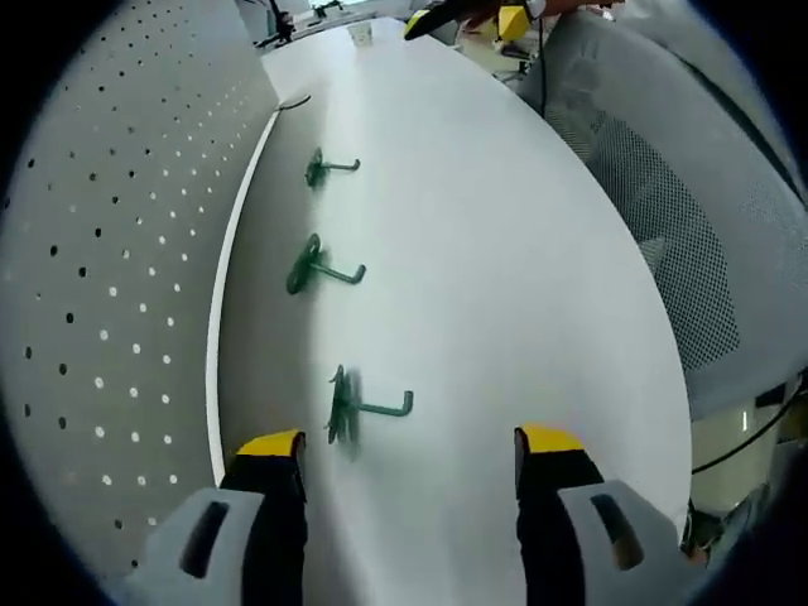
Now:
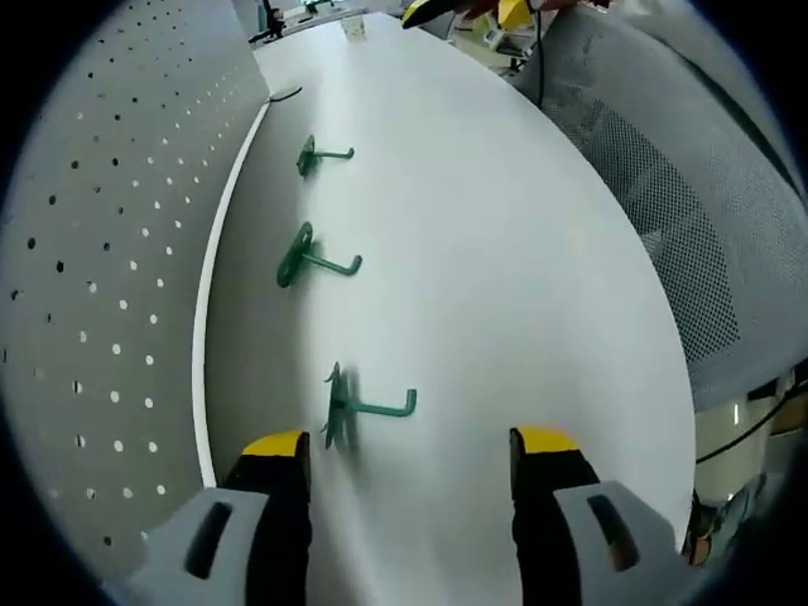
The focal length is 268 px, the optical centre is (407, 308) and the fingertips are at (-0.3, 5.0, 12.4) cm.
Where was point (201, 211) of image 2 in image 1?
[214, 221]
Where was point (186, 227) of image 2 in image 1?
[200, 236]
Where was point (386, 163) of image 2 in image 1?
[393, 172]
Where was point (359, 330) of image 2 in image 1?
[362, 335]
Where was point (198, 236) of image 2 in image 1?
[212, 245]
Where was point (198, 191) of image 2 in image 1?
[211, 201]
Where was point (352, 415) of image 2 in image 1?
[355, 414]
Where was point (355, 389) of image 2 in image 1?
[357, 390]
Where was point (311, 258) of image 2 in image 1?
[318, 267]
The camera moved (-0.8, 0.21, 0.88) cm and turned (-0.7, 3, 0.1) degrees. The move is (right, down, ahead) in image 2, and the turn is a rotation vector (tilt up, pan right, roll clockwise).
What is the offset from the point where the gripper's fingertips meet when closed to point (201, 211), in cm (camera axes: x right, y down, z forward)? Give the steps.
In image 1: (214, 221)
Lens distortion: too large to triangulate
Depth ≈ 16.5 cm
Right of the camera ≈ -17.5 cm
Down from the camera ≈ -8.2 cm
Offset = (right, down, depth) - fingertips = (-17.5, -8.2, 16.5) - (-0.3, 5.0, 12.4) = (-17.2, -13.2, 4.1) cm
Would the fingertips close on that exact spot? no
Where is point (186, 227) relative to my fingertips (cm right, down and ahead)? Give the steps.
In image 1: (200, 236)
Lens distortion: too large to triangulate
Depth ≈ 14.6 cm
Right of the camera ≈ -17.1 cm
Down from the camera ≈ -6.2 cm
Offset = (right, down, depth) - fingertips = (-17.1, -6.2, 14.6) - (-0.3, 5.0, 12.4) = (-16.8, -11.2, 2.2) cm
Would the fingertips close on that exact spot? no
